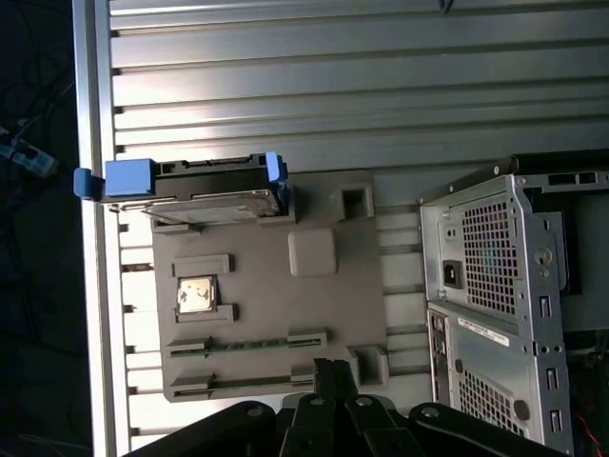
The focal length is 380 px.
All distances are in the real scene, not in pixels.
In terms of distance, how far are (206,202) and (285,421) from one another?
0.158 metres

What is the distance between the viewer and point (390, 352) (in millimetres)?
369

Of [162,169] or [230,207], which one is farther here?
[230,207]

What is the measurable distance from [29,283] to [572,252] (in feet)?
4.538

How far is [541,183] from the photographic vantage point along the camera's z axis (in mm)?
207

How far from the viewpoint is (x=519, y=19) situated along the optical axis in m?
0.385

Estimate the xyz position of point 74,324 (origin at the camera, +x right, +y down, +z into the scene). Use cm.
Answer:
(-71.2, 28.1, 115.5)

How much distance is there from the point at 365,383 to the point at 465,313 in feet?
0.353

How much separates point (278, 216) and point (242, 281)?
7.8 cm

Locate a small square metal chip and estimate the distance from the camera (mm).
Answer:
(197,294), 354 mm

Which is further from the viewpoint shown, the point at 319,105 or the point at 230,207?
the point at 319,105

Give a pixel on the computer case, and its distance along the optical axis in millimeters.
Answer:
(495, 276), 261 millimeters

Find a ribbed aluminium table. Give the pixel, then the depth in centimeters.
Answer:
(333, 86), 38.0 centimeters

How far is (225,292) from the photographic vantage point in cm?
36.3

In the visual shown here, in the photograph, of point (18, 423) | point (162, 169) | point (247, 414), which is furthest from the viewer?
point (18, 423)

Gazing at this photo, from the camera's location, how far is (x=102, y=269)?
37.1 centimetres

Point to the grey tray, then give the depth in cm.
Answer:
[314,315], 36.4 cm

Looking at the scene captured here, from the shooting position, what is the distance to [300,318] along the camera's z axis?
1.193ft

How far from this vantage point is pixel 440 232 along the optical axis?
35.8 centimetres

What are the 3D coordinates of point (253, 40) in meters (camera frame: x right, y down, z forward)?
(-0.052, -0.197, 0.381)

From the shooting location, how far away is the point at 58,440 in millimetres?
1153
